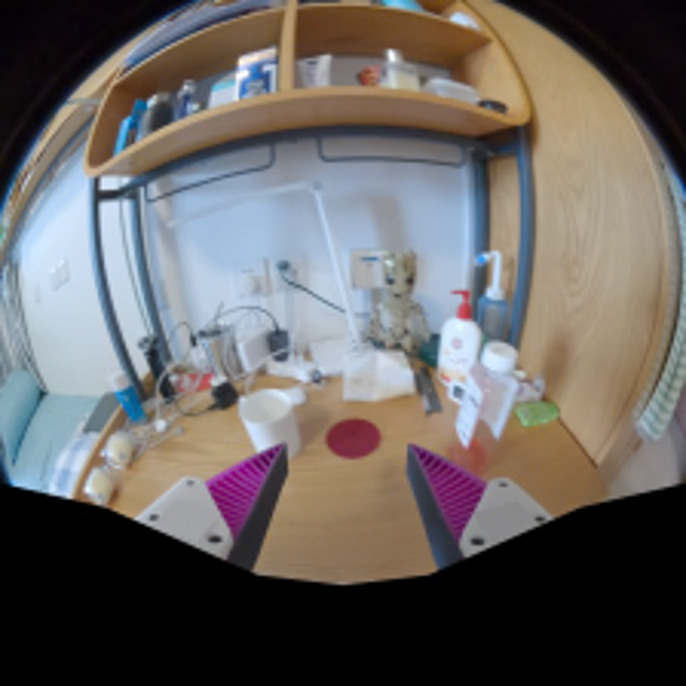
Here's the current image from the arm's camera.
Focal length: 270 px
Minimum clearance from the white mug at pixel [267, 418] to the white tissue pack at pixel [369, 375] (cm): 11
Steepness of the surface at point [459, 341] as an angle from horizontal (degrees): 89
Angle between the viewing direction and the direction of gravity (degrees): 62
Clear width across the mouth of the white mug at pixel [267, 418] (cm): 7
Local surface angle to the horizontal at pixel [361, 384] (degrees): 74
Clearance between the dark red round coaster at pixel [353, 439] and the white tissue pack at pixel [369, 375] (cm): 5
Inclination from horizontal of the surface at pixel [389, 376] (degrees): 64
